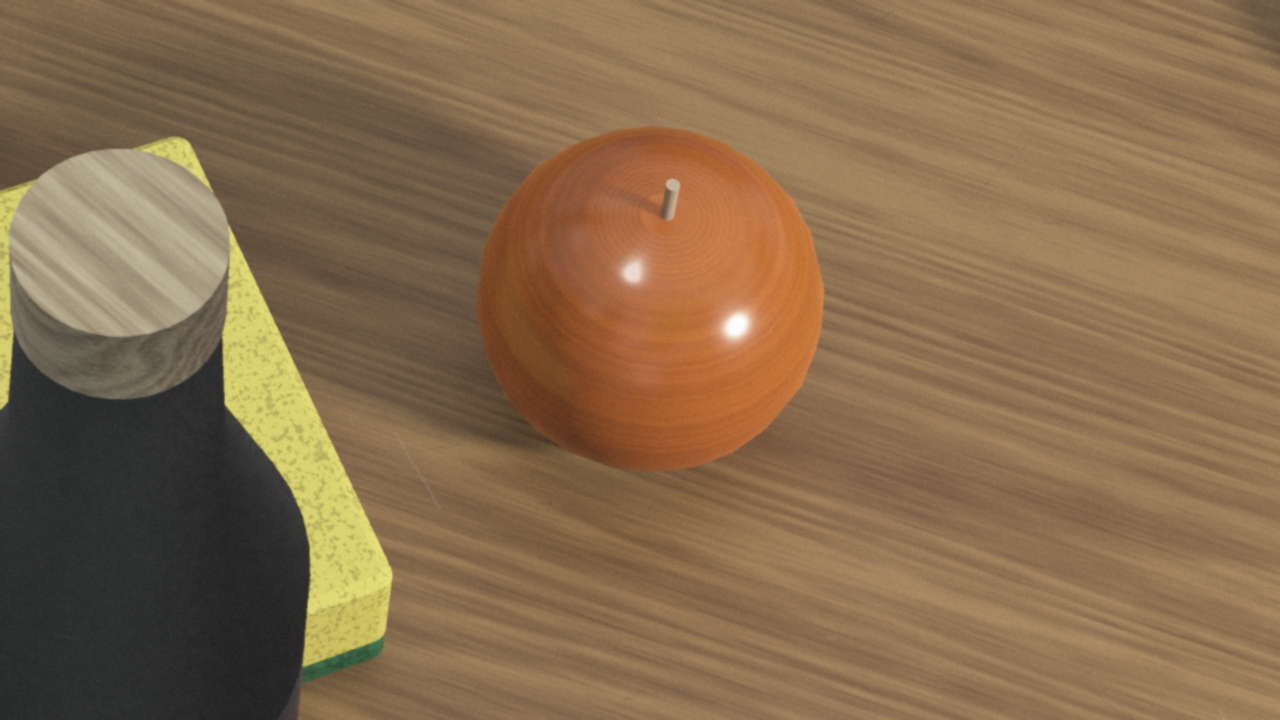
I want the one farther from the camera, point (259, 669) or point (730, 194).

Point (730, 194).

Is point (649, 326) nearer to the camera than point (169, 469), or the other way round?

Point (169, 469).

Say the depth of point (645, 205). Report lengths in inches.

34.5 inches.

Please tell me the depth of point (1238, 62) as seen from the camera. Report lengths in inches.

38.5 inches.

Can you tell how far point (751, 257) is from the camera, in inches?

34.5 inches.

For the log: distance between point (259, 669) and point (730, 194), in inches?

7.2 inches.

